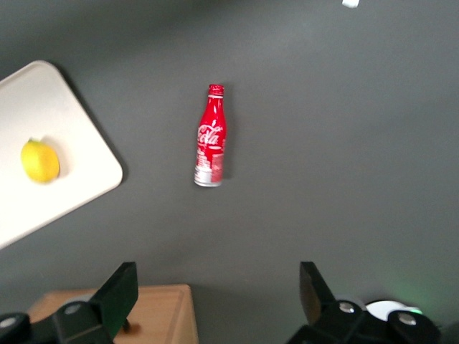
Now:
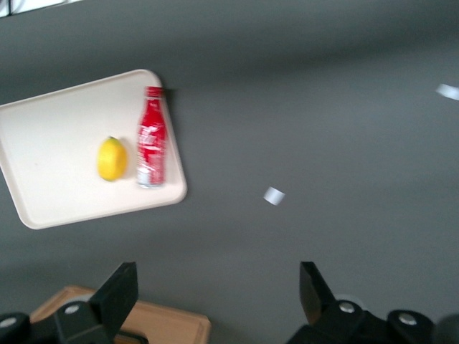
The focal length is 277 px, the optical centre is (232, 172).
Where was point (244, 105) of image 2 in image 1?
[152, 68]
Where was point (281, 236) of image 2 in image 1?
[231, 189]
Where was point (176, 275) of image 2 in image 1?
[144, 254]
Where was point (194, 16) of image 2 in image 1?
out of view
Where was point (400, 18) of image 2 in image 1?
out of view
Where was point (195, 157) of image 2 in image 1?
[122, 135]
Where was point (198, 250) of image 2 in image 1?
[157, 224]
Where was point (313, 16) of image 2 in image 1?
out of view
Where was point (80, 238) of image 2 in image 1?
[42, 246]
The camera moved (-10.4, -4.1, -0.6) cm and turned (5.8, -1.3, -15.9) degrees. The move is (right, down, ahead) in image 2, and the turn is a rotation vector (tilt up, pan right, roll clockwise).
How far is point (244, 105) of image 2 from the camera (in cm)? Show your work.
Same point in image 1: (152, 68)
Lens distortion: small
Corrected for the turn = (152, 68) rotated by (-5.8, 1.3, 15.9) degrees = (188, 83)
Disparity in x = 188 − 244 = -56 px
Pixels from centre = 188 − 232 = -44 px
Depth = (focal length × move right − pixels from centre × move ahead) ÷ disparity = (277 × (-10.4) − (-44) × (-0.6)) ÷ (-56) = (-2880.8 − 26.4) ÷ (-56) = -2907.2 ÷ (-56) = 51.9 cm
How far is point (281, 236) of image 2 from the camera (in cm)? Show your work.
Same point in image 1: (231, 189)
Lens distortion: small
Corrected for the turn = (231, 189) rotated by (-5.8, 1.3, 15.9) degrees = (229, 217)
Disparity in x = 229 − 281 = -52 px
Pixels from centre = 229 − 232 = -3 px
Depth = (focal length × move right − pixels from centre × move ahead) ÷ disparity = (277 × (-10.4) − (-3) × (-0.6)) ÷ (-52) = (-2880.8 − 1.8) ÷ (-52) = -2882.6 ÷ (-52) = 55.4 cm
